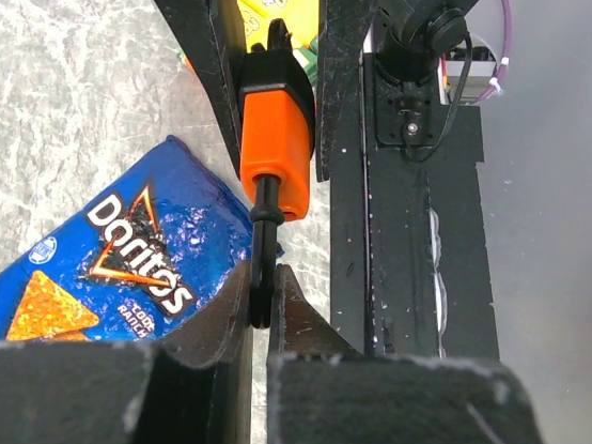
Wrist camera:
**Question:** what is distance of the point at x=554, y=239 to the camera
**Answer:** approx. 421 millimeters

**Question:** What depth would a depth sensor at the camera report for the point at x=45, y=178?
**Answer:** approx. 442 millimeters

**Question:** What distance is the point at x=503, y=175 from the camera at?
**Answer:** approx. 439 millimeters

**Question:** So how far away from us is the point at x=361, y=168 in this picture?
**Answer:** approx. 452 millimeters

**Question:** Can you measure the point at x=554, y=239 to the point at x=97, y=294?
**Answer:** approx. 443 millimeters

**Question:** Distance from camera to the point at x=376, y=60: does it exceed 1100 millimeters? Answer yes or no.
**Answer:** no

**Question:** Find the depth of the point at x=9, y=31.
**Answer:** approx. 494 millimeters

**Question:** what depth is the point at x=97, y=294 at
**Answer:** approx. 375 millimeters

